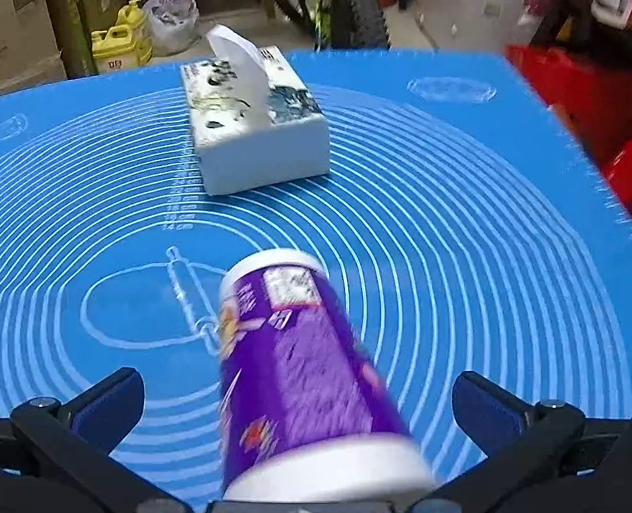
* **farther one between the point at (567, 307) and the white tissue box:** the white tissue box
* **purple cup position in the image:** (300, 373)
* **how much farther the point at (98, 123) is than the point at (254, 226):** 0.102 metres
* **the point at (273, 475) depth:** 0.124 metres
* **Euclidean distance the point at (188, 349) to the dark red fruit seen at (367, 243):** no dark red fruit in view
